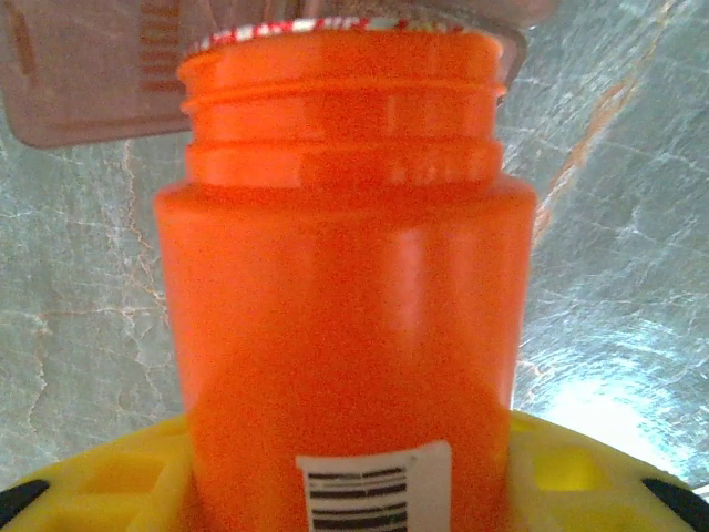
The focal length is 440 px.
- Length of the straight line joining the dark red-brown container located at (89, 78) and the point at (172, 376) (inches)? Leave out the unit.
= 4.7
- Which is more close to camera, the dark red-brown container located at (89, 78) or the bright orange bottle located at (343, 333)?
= bright orange bottle
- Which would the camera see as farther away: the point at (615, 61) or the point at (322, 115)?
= point at (615, 61)
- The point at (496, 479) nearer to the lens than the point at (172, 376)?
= yes
